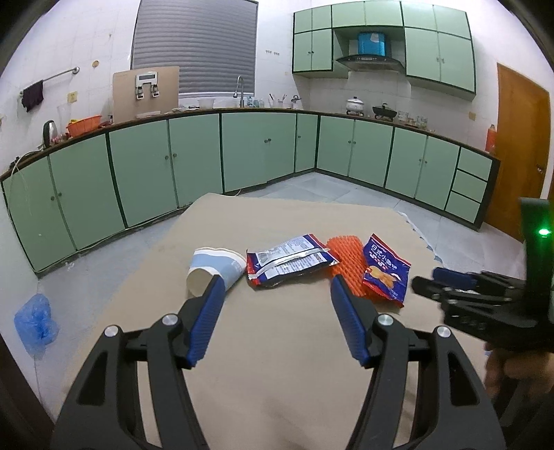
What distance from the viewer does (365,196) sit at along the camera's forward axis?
1968mm

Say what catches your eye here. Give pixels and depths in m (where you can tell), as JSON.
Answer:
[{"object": "silver-and-blue wrapper", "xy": [291, 261], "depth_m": 0.301}, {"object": "beige-covered table", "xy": [277, 346], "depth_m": 0.205}, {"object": "blue plastic bag", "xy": [35, 322]}, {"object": "tipped blue-and-white paper cup", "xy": [215, 270]}, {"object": "wooden door", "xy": [519, 145]}, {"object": "blue chip bag", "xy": [386, 273], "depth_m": 0.274}]

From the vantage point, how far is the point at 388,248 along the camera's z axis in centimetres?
33.5

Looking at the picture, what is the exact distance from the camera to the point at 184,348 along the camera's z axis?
6.3cm

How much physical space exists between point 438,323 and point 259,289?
25.9cm

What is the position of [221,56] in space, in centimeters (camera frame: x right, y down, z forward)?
(-58.8, -174.2, 160.1)

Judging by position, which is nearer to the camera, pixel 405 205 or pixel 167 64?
pixel 167 64

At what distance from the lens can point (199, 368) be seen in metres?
0.172

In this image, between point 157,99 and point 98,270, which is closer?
point 98,270

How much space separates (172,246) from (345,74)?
2929 mm

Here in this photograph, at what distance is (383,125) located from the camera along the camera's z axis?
1805mm

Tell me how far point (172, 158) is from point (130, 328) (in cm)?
137.4

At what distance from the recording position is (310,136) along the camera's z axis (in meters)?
2.299

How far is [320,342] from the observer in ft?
0.686

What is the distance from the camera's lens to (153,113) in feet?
3.952

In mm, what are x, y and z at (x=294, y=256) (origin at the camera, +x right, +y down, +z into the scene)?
(22, 42, 309)

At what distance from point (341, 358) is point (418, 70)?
245.3 cm

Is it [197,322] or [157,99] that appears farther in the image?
[157,99]
